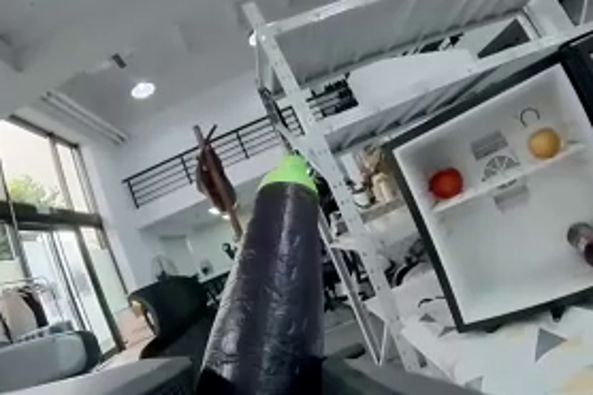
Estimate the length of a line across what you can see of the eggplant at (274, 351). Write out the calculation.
Real size ≈ 4.0 cm
Opposite edges: (208, 345), (323, 356)
Apparent size = √((323 − 208)² + (356 − 345)²) = 116 px
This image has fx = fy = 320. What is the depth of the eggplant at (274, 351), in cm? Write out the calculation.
Distance from the camera = focal length × real size ÷ apparent size = 320 × 4.0 ÷ 116 = 11.0 cm
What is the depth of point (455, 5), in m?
1.339
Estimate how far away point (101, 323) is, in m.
4.734
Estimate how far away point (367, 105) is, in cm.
104.3
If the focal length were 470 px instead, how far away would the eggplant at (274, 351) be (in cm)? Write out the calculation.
Distance from the camera = focal length × real size ÷ apparent size = 470 × 4.0 ÷ 116 = 16.2 cm
